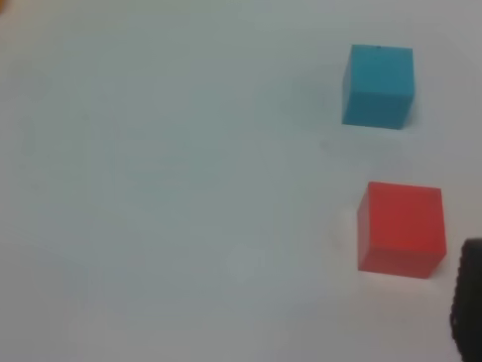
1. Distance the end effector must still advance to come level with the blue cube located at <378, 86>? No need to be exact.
27 centimeters
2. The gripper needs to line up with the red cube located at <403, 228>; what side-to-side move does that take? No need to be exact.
right 12 centimeters
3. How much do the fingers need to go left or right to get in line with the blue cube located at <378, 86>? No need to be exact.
right 13 centimeters
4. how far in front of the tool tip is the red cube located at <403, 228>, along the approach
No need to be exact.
19 centimeters
